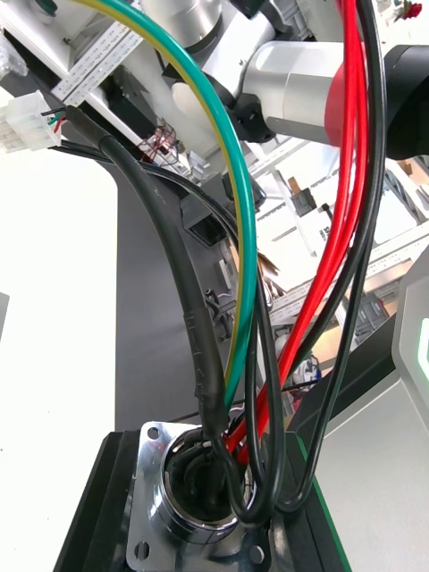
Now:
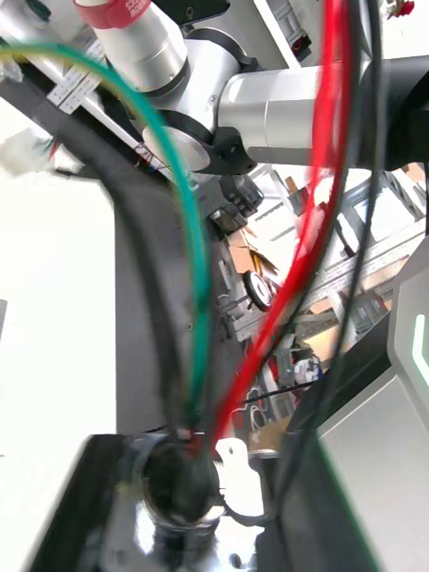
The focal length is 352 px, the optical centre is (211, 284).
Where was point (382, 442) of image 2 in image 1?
[383, 445]
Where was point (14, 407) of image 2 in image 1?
[13, 401]
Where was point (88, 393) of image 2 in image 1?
[88, 389]
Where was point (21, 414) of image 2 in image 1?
[19, 408]
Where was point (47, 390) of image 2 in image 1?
[47, 385]
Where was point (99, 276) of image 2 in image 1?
[101, 272]
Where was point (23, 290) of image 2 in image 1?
[24, 285]
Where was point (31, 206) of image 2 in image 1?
[34, 201]
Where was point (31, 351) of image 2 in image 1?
[31, 346]
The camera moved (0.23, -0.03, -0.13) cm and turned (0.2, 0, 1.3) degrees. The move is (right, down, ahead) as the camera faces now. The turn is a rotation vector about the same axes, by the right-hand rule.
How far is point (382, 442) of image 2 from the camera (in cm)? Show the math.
Match in image 1: (383, 445)
Lens distortion: small
Corrected for the turn = (383, 445) rotated by (-0.2, 0, -1.3) degrees = (387, 443)
Parallax in x = 387 − 382 = 5 px, too small to triangulate
Estimated depth ≈ 19.1 cm
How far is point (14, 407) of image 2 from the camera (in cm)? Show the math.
Match in image 1: (13, 401)
Lens distortion: small
Corrected for the turn = (13, 401) rotated by (-0.2, 0, -1.3) degrees = (15, 407)
Parallax in x = 15 − 14 = 1 px, too small to triangulate
Estimated depth ≈ 44.5 cm
